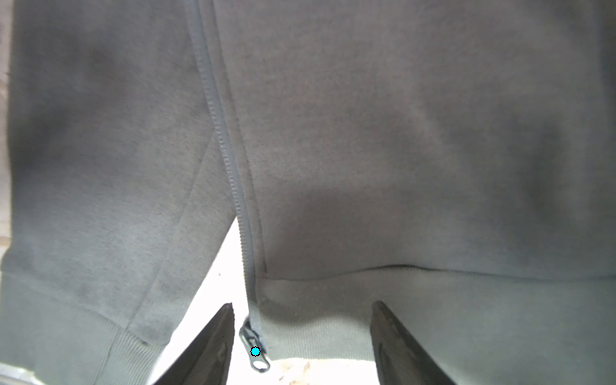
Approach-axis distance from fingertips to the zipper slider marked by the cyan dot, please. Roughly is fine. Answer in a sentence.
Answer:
The zipper slider marked by the cyan dot lies ahead of the gripper tips, along the gripper axis, by 10 millimeters.
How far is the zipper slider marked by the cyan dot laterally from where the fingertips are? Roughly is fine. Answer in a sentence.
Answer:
The TCP must translate sideways to align with the zipper slider marked by the cyan dot, by 26 millimeters to the left.
